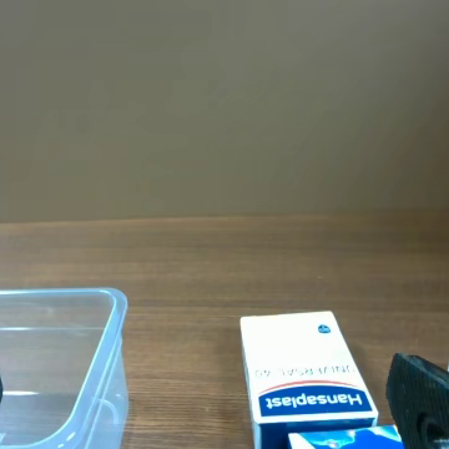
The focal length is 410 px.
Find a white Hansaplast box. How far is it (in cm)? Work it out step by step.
Location: (306, 388)
Endpoints: (248, 384), (358, 371)
Size in pixels = sqrt((358 - 248)^2 + (384 - 371)^2) = 111 px
Physical size: about 8.0 cm
Depth = focal length * physical size / size in pixels = 410 * 8.0 / 111 = 29.5 cm
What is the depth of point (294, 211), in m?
0.631
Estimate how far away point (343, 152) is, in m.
0.585
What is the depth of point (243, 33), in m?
0.520
